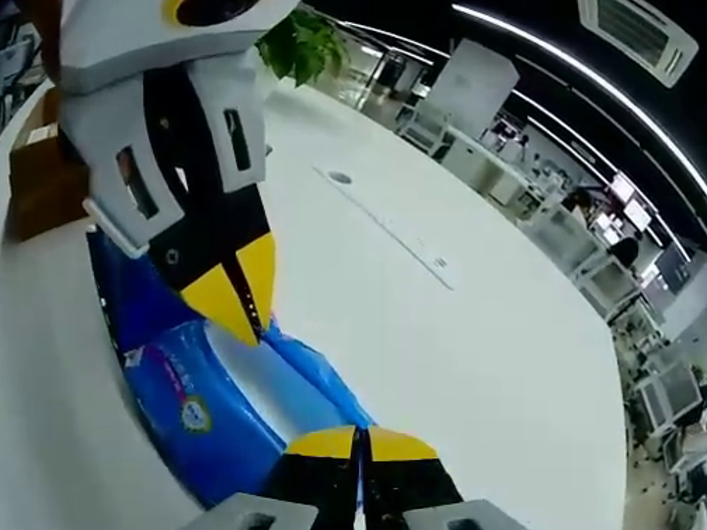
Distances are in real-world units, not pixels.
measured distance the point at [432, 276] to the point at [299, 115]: 570 mm
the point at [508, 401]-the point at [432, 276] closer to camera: The point at [508, 401]
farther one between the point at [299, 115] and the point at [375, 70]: The point at [375, 70]
